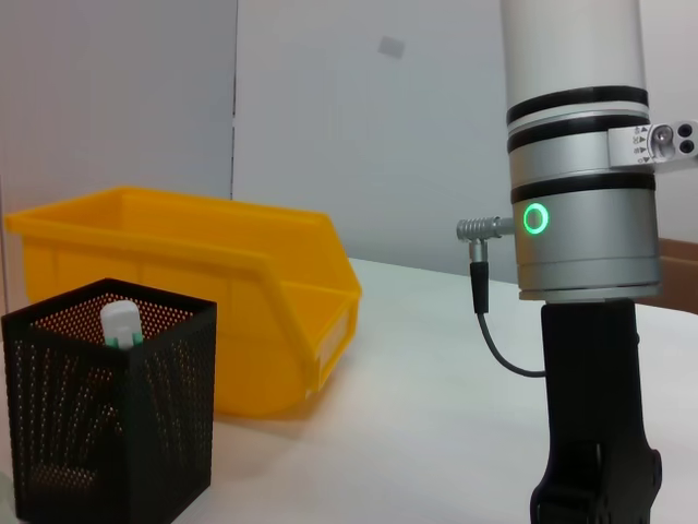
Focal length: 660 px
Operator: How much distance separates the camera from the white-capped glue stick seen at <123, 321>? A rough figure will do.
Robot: Approximately 281 mm.
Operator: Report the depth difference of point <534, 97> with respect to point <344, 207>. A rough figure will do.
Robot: Approximately -627 mm.
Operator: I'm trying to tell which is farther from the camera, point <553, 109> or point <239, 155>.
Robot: Point <239, 155>.
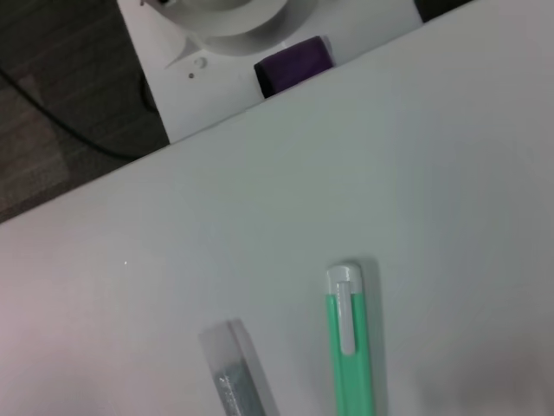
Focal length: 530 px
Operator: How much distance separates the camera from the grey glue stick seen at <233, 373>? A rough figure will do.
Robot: Approximately 248 mm.
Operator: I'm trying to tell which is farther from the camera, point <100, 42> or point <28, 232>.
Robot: Point <100, 42>.
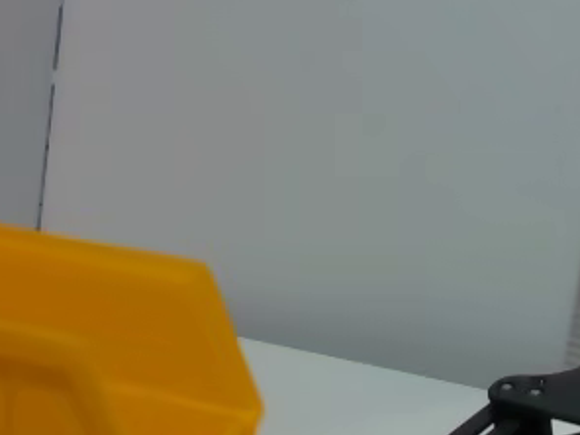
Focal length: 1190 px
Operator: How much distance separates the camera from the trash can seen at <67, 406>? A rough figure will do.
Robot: Approximately 394 mm.
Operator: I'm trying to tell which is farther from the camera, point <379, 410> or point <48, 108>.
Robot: Point <48, 108>.
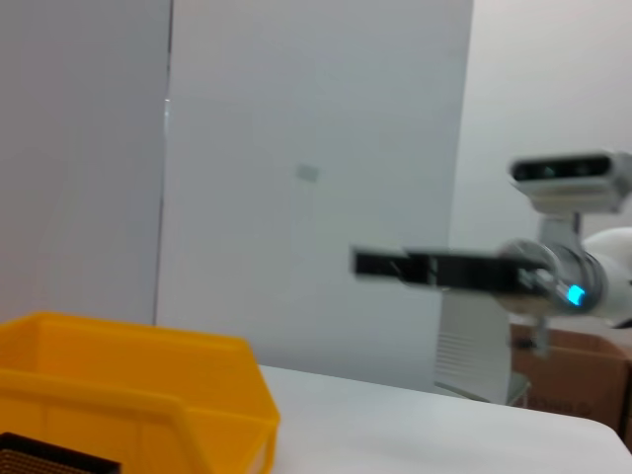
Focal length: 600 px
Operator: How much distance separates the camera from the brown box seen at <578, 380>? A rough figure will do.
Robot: Approximately 2405 mm.
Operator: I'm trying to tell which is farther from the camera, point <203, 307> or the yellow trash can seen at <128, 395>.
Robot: Point <203, 307>.
